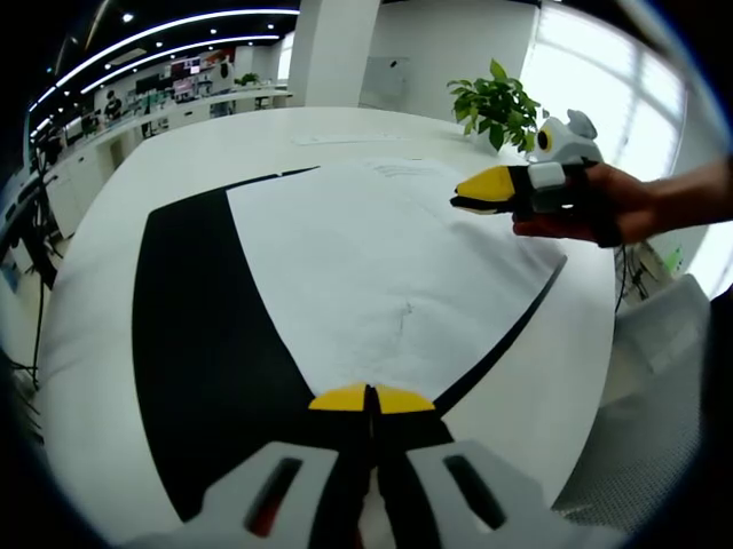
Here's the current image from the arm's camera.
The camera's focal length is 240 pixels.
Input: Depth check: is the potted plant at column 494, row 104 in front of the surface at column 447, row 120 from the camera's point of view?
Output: yep
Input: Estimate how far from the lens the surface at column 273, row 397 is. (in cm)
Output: around 11.0 centimetres
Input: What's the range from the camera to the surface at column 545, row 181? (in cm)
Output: around 14.9 centimetres
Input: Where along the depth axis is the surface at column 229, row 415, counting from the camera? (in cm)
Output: around 9.6 centimetres
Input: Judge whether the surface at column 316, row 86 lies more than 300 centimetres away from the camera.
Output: nope
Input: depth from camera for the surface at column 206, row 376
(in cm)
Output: around 10.7 centimetres
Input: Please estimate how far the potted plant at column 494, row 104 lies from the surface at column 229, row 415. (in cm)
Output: around 99.5 centimetres
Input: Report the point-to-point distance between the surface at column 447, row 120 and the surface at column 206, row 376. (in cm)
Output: around 298.8 centimetres
